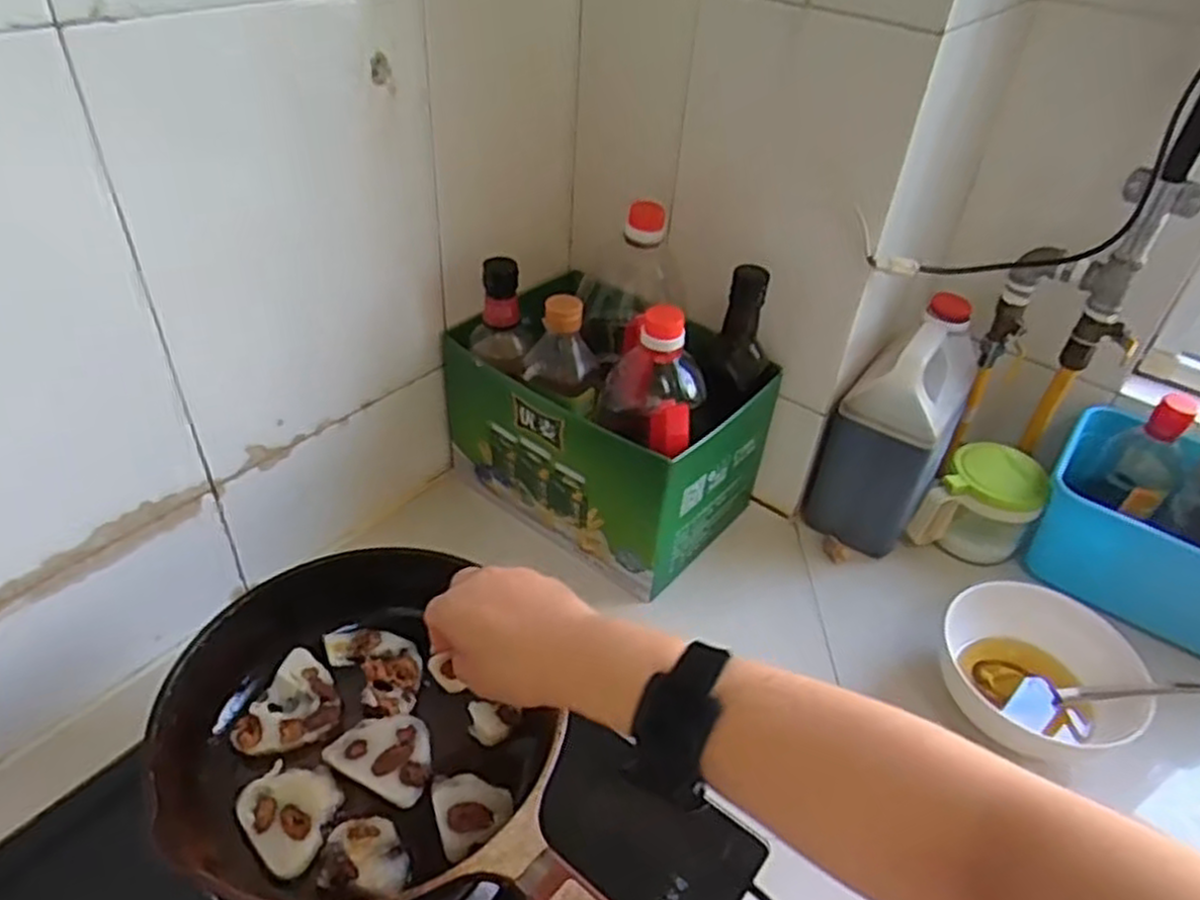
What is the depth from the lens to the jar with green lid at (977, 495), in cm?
76.5
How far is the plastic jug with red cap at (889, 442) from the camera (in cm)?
76.2
